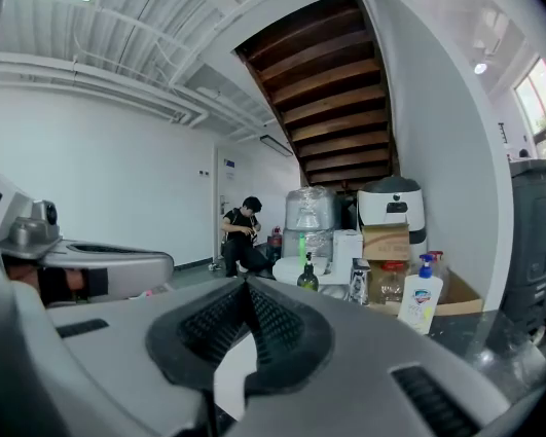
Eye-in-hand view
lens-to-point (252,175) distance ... 314 cm.
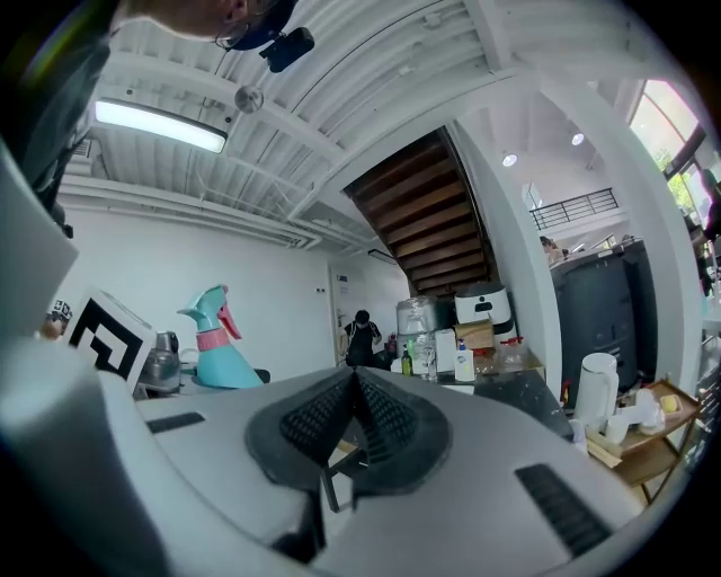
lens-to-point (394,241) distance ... 229 cm.
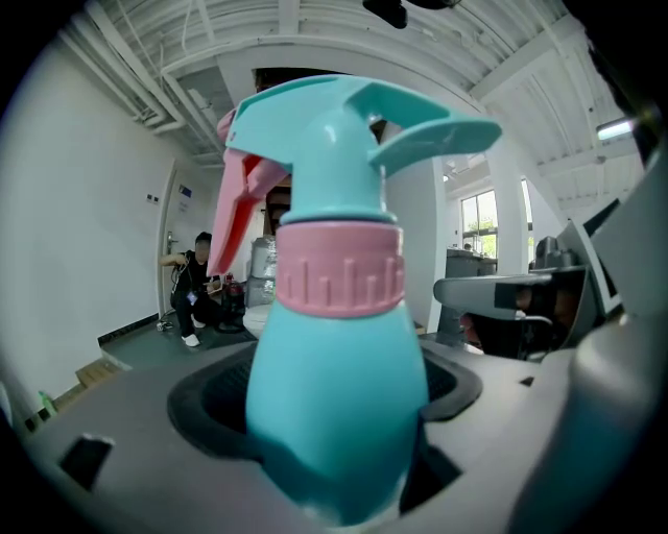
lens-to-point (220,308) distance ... 152 cm.
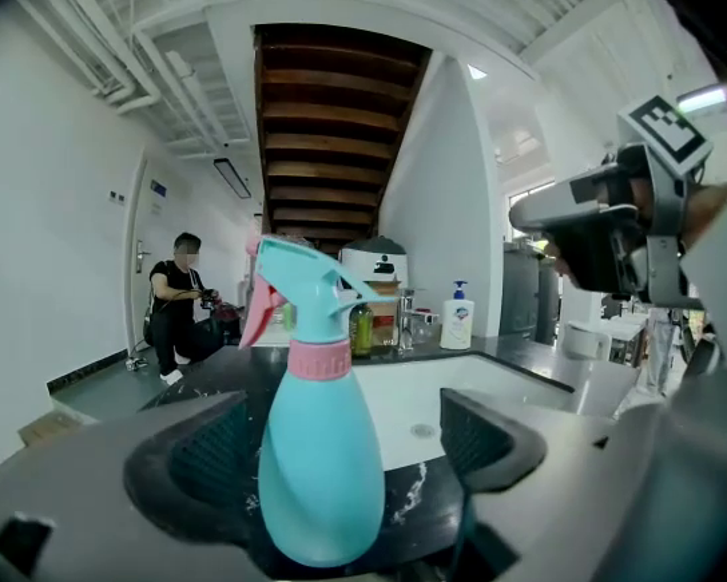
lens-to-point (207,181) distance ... 235 cm.
